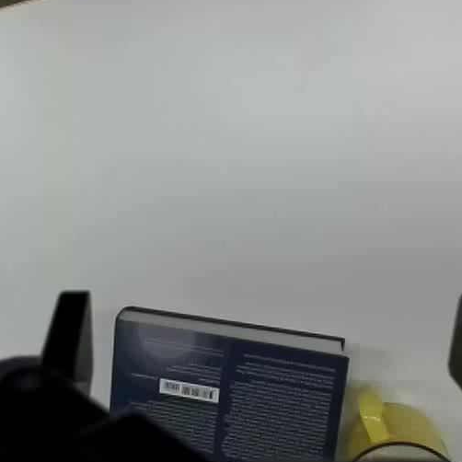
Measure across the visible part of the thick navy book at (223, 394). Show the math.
Real size ~ 20.6 cm
Edge pixels: (111, 378), (340, 412)
Size in pixels = sqrt((340 - 111)**2 + (412 - 378)**2) = 232 px
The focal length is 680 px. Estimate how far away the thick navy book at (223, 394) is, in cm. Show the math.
Depth = focal length * real size / size in pixels = 680 * 20.6 / 232 = 60.4 cm
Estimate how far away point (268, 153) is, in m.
0.59
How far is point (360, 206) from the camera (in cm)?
58.0
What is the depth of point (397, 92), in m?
0.55
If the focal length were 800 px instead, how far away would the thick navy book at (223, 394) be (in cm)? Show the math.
Depth = focal length * real size / size in pixels = 800 * 20.6 / 232 = 71.0 cm
